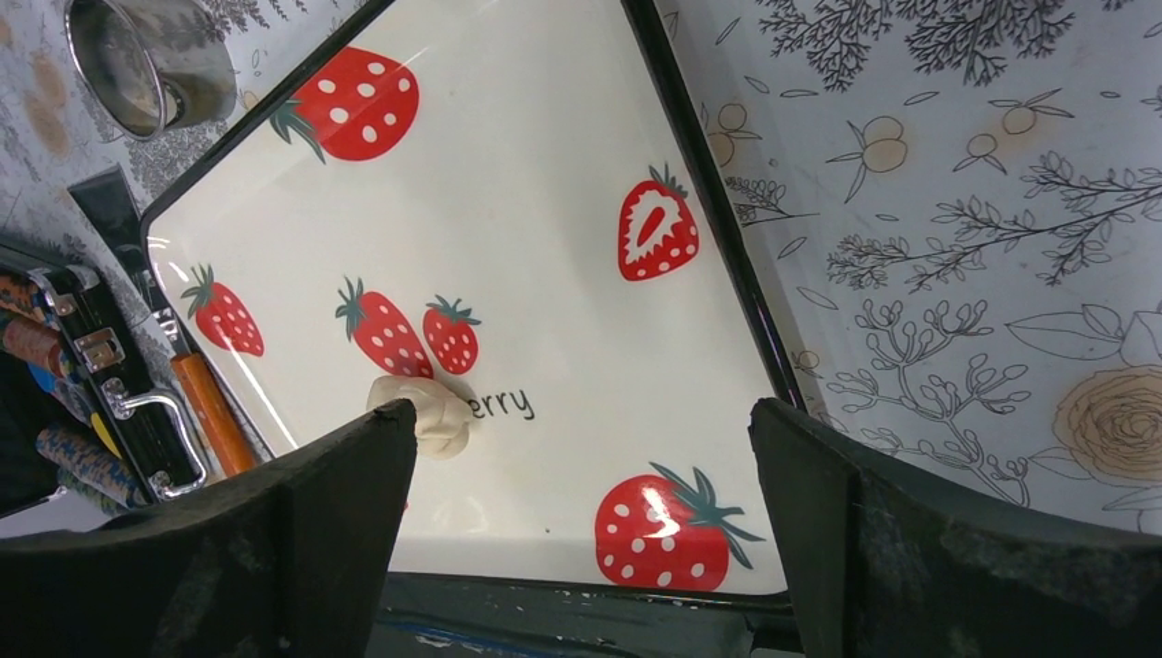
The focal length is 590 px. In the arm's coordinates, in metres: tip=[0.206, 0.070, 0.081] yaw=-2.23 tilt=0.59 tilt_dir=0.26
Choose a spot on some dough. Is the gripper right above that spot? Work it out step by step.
Dough: pixel (441, 410)
Where the gripper would land: (687, 291)
Gap right in the image ≈ -0.107 m
Gap up in the image ≈ -0.078 m
Image right, in the arm's axes = (cos(yaw), sin(yaw)) = (cos(-2.23), sin(-2.23)) = (-0.612, -0.790)
Image up, in the arm's axes = (-sin(yaw), cos(yaw)) = (0.790, -0.612)
Move = gap right × image right + gap up × image up = -0.107 × (-0.612, -0.790) + (-0.078) × (0.790, -0.612) = (0.004, 0.132) m
Target = tip + move = (0.206, 0.070) + (0.004, 0.132) = (0.210, 0.202) m
Distance to move = √(0.004² + 0.132²) = 0.132 m
Lined up (within 0.02 m)? 0.132 ≥ 0.02, so no
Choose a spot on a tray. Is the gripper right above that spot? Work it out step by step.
Tray: pixel (462, 184)
Where the gripper would land: (687, 291)
Gap right in the image ≈ -0.094 m
Gap up in the image ≈ 0.026 m
Image right, in the arm's axes = (cos(yaw), sin(yaw)) = (cos(-2.23), sin(-2.23)) = (-0.612, -0.790)
Image up, in the arm's axes = (-sin(yaw), cos(yaw)) = (0.790, -0.612)
Move = gap right × image right + gap up × image up = -0.094 × (-0.612, -0.790) + 0.026 × (0.790, -0.612) = (0.078, 0.058) m
Target = tip + move = (0.206, 0.070) + (0.078, 0.058) = (0.284, 0.128) m
Distance to move = √(0.078² + 0.058²) = 0.097 m
Lined up (within 0.02 m)? 0.097 ≥ 0.02, so no
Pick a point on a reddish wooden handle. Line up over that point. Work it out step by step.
Reddish wooden handle: pixel (224, 435)
Where the gripper would land: (687, 291)
Gap right in the image ≈ -0.333 m
Gap up in the image ≈ -0.186 m
Image right, in the arm's axes = (cos(yaw), sin(yaw)) = (cos(-2.23), sin(-2.23)) = (-0.612, -0.790)
Image up, in the arm's axes = (-sin(yaw), cos(yaw)) = (0.790, -0.612)
Move = gap right × image right + gap up × image up = -0.333 × (-0.612, -0.790) + (-0.186) × (0.790, -0.612) = (0.057, 0.377) m
Target = tip + move = (0.206, 0.070) + (0.057, 0.377) = (0.263, 0.447) m
Distance to move = √(0.057² + 0.377²) = 0.381 m
Lined up already (within 0.02 m)? 0.381 ≥ 0.02, so no
